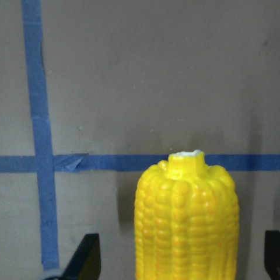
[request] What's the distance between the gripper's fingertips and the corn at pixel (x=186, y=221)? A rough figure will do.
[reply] 2 in.
